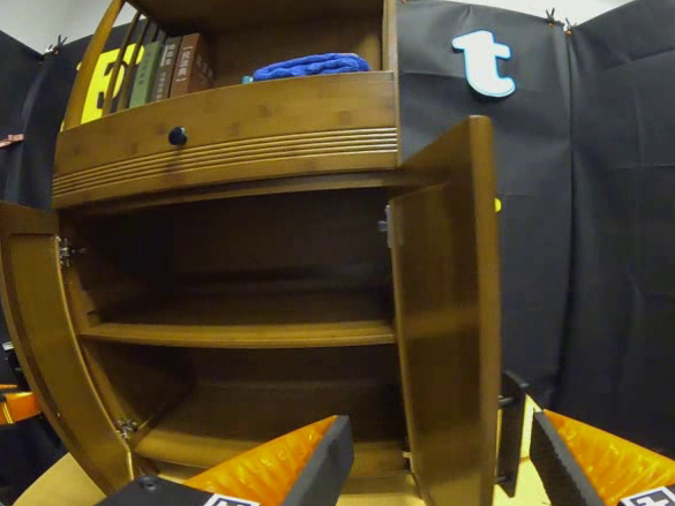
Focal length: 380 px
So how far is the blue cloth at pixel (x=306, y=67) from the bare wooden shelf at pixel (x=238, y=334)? About 18.0 inches
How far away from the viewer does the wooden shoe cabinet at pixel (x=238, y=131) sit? About 16.9 inches
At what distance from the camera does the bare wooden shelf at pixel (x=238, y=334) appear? About 20.0 inches
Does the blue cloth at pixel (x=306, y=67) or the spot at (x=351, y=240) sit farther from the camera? The spot at (x=351, y=240)
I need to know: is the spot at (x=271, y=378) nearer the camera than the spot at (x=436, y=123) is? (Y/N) Y
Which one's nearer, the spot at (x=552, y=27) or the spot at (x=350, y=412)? The spot at (x=350, y=412)
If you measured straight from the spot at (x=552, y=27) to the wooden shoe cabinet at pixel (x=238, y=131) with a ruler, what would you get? About 52.6 inches
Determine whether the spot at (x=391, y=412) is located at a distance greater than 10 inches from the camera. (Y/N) Y
